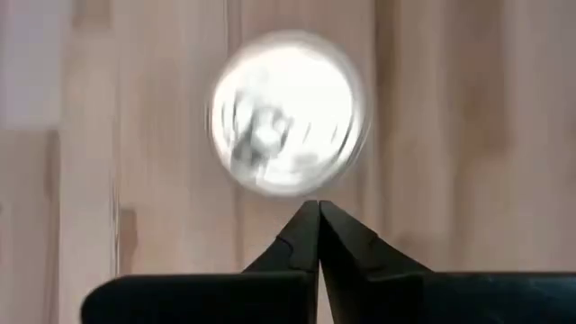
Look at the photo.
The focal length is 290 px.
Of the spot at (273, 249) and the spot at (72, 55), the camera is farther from the spot at (72, 55).
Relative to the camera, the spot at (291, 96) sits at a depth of 18.2 centimetres.
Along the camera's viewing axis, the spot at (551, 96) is 18.3 centimetres out.
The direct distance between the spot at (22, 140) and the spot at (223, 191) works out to 15.3 centimetres.
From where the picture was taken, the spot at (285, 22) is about 19.7 centimetres away.
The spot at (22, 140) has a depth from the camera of 20.7 centimetres.
